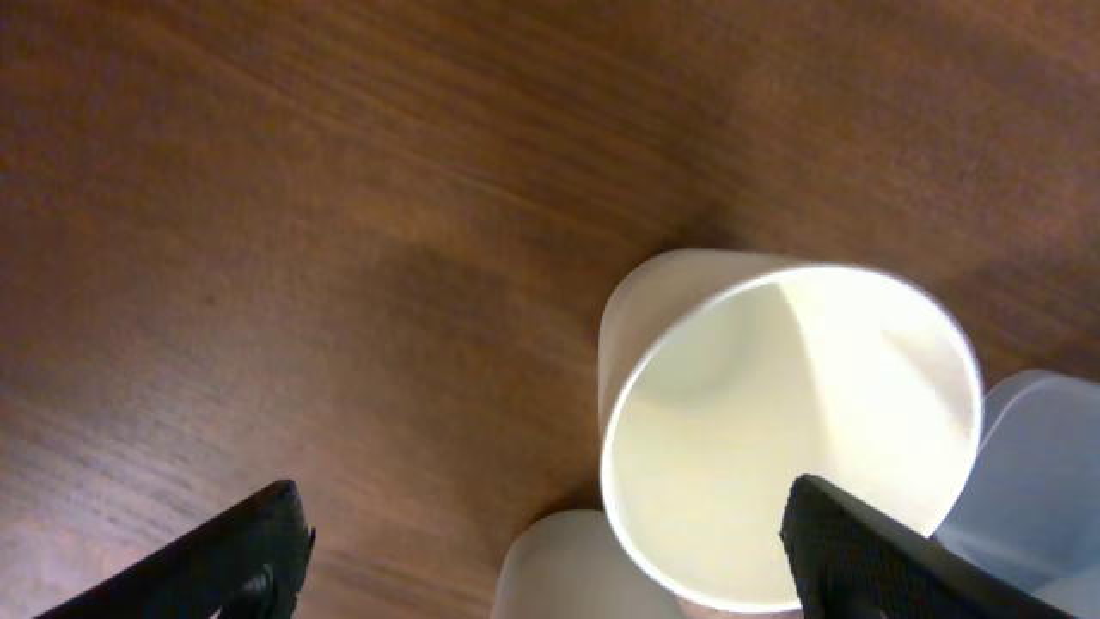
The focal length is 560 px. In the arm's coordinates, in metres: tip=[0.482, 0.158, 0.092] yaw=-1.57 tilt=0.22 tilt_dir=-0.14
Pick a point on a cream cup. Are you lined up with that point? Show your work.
Cream cup: at (782, 429)
Going straight down, the gripper lands at: (541, 342)
Error right in the picture: about 0.070 m
Error up in the picture: about -0.016 m
Picture right, in the arm's axes = (cos(yaw), sin(yaw)) = (cos(-1.57), sin(-1.57)) = (0.001, -1.000)
Picture up, in the arm's axes = (-sin(yaw), cos(yaw)) = (1.000, 0.001)
Move = error right * picture right + error up * picture up = 0.070 * (0.001, -1.000) + (-0.016) * (1.000, 0.001) = (-0.016, -0.070) m
New position = tip + move = (0.482, 0.158) + (-0.016, -0.070) = (0.466, 0.088) m
Distance to move = sqrt((-0.016)^2 + (-0.070)^2) = 0.072 m
Lined up (within 0.02 m)? 0.072 >= 0.02, so no
